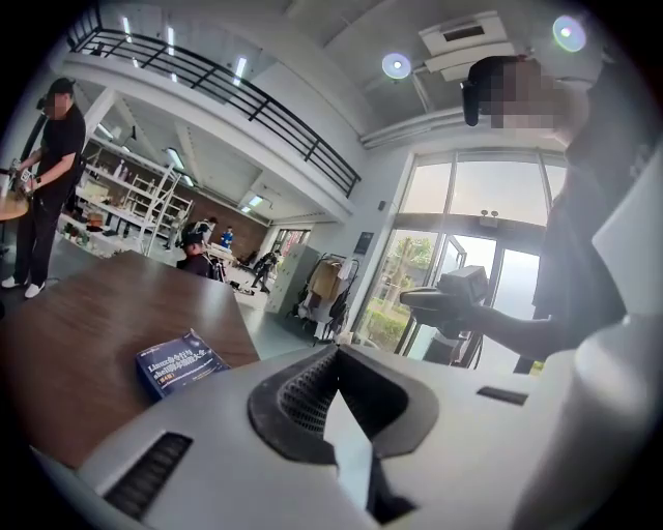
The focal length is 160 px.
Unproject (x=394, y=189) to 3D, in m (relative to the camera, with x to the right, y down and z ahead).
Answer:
(1.106, -1.444, 2.646)

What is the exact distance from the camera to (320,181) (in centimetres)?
285.5

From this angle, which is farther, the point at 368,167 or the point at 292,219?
the point at 292,219

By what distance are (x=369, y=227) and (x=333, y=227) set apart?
1018 millimetres

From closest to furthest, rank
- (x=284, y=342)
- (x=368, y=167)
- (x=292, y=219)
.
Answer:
(x=284, y=342) → (x=368, y=167) → (x=292, y=219)

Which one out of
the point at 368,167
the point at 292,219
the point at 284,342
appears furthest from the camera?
the point at 292,219

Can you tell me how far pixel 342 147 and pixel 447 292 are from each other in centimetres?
434.8

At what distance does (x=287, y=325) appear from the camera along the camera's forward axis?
2.977 m

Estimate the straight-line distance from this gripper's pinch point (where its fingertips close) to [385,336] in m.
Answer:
2.563

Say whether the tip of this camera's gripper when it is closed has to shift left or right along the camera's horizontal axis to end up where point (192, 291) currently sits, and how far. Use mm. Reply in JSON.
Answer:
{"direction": "left", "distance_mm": 894}

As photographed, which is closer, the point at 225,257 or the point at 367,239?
the point at 367,239

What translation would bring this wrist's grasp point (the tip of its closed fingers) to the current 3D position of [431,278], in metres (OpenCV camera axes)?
(1.372, 0.129, 1.910)

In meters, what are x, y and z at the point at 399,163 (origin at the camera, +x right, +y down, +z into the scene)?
(1.333, -2.163, 2.752)

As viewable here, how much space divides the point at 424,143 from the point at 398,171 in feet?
3.105

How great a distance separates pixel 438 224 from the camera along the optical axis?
83.83 inches

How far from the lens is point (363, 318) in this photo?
2.661 meters

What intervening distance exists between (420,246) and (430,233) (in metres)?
0.276

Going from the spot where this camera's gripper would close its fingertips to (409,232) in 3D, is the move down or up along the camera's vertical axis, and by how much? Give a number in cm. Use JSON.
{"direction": "up", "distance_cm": 64.9}

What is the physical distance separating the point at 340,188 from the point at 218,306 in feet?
11.547

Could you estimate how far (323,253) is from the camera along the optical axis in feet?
11.318

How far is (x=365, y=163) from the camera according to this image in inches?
136.85

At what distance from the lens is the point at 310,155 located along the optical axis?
290.0 cm

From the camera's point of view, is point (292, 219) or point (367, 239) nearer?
point (367, 239)

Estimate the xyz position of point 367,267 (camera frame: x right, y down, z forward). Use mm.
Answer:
(534, 21, 2564)

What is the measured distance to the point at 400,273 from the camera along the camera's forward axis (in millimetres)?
2436

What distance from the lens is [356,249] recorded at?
2.820 meters

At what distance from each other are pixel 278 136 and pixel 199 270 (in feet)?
9.149
